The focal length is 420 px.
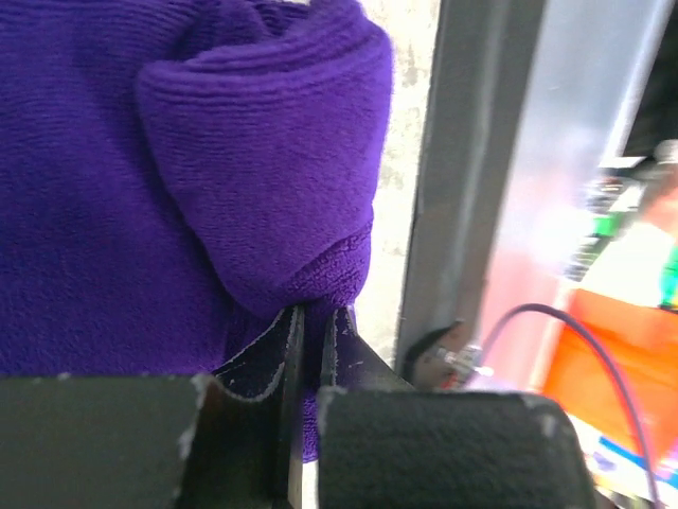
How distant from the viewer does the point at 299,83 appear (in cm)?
9.7

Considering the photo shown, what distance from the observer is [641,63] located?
1.666 feet

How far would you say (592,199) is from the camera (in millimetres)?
568

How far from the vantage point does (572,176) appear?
1.462 ft

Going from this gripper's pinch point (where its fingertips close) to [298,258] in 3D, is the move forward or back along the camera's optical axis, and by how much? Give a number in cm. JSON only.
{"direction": "back", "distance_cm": 2.8}

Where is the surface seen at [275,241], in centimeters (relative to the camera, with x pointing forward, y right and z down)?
(11.8, -1.7, -0.5)

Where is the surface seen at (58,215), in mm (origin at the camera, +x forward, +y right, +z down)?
(100, -68, -10)

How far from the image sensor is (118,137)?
0.340 feet

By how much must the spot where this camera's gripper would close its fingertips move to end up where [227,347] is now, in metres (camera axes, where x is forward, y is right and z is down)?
(0.001, -0.034, 0.015)

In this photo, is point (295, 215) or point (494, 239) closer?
point (295, 215)

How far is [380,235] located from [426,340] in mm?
121

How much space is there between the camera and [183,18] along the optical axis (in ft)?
0.344

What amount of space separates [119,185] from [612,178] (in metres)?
0.717

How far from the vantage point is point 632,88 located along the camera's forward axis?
522 mm

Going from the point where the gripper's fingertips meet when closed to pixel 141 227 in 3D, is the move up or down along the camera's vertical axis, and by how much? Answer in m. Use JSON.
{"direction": "up", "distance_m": 0.026}

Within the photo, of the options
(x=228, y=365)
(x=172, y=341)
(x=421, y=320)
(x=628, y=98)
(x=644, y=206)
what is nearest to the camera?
(x=228, y=365)

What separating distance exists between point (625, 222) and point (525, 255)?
432 mm

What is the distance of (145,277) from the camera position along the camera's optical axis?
0.394 feet

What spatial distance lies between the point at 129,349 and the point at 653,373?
1047mm

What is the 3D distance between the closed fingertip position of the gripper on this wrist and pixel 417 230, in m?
0.114

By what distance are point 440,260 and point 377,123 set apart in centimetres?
17.8

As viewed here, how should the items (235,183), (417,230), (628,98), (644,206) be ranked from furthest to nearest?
1. (644,206)
2. (628,98)
3. (417,230)
4. (235,183)

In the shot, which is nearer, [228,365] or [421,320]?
[228,365]

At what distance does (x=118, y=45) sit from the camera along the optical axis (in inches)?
3.82

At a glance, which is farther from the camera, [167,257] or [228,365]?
[167,257]

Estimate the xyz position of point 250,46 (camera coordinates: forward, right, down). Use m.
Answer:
(0.095, -0.020, -0.049)

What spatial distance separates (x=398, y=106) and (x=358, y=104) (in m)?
0.095
